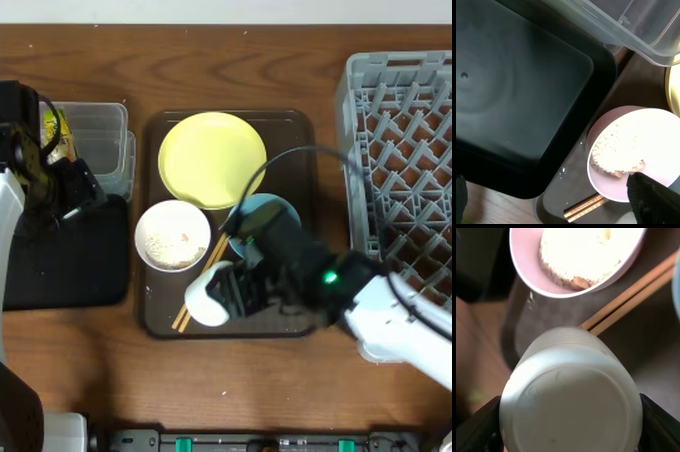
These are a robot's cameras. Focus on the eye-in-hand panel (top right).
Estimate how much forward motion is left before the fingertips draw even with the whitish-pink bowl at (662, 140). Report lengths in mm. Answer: 137
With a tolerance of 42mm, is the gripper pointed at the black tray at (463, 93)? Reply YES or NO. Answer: NO
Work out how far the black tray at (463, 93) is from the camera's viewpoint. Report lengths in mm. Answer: 225
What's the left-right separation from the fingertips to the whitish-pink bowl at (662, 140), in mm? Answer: right by 144
